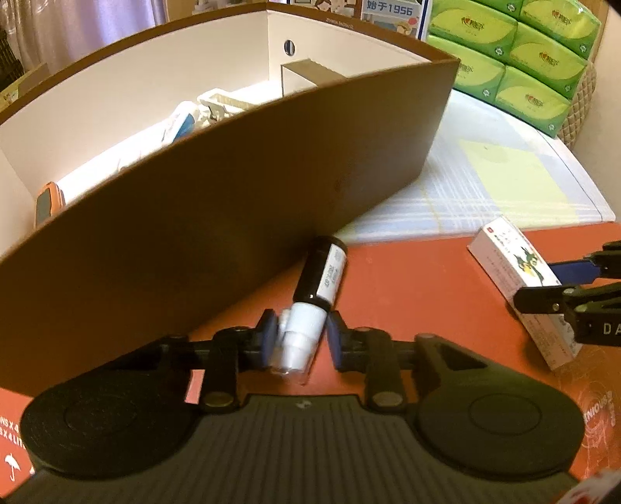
Which object, the small spray bottle at column 321, row 279 or the brown storage box at column 232, row 216, has more distance to the camera?
The small spray bottle
Which object, point column 254, row 373 or point column 244, row 172, has more distance to the camera?
Point column 254, row 373
Which object, point column 501, row 312 or point column 223, row 272, has more distance to the camera?
Point column 501, row 312
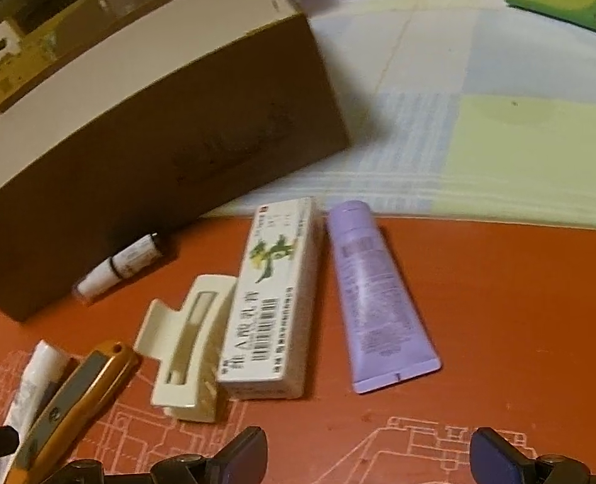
Which object, point column 33, row 149 or point column 301, row 348, has more distance to the camera?
Point column 33, row 149
Which object, point column 241, row 196 or point column 347, row 73, has more distance to the camera?
Point column 347, row 73
Which object, the lilac tube at column 377, row 304 or point column 483, row 71, has more distance to the camera?
Point column 483, row 71
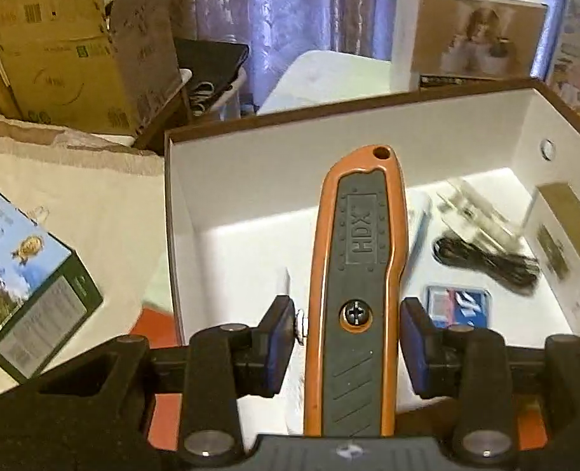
Which object, the open brown box at column 177, row 234 or the green carton at column 12, row 275, has more distance to the camera?
The green carton
Which object, the blue pack at column 457, row 304 or point column 229, row 225, has more distance to the camera?
Point column 229, row 225
Which object, point column 507, row 211 or point column 352, row 368, has more distance to the camera?
Point column 507, row 211
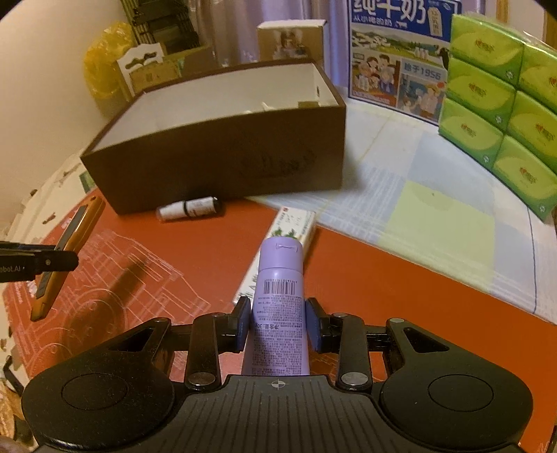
Which object, the lavender spray can at column 279, row 299 or point column 132, row 49, has more distance to the camera?
Point column 132, row 49
Which object, the small bottle at column 190, row 209 or point column 295, row 242, has more distance to the camera?
The small bottle at column 190, row 209
